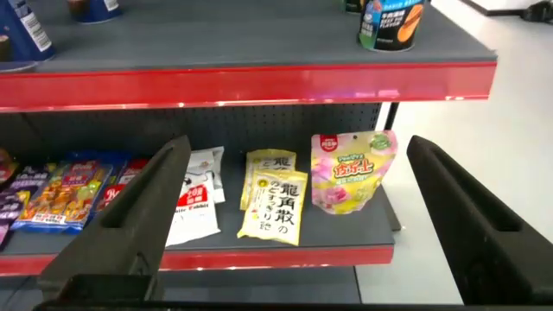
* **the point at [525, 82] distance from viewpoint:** 76.8 inches
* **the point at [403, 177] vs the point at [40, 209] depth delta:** 29.1 inches
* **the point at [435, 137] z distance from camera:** 62.5 inches
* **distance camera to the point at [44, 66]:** 11.7 inches
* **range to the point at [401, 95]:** 12.4 inches
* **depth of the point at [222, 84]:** 11.9 inches
